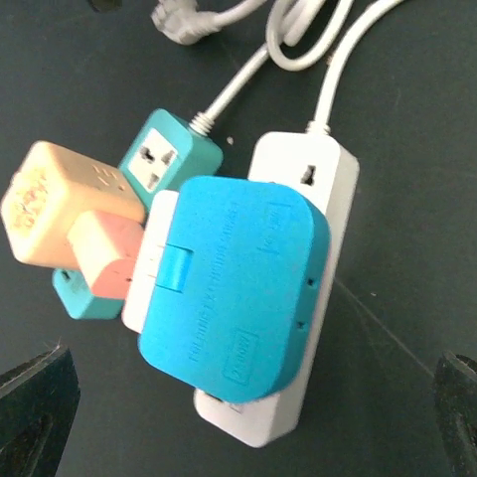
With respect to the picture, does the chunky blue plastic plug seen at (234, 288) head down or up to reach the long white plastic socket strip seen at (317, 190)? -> Up
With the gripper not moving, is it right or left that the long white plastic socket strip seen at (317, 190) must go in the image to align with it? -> Left
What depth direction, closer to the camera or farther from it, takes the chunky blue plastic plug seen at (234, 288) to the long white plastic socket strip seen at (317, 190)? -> Farther
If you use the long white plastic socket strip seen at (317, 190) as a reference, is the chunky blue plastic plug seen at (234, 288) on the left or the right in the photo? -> Left
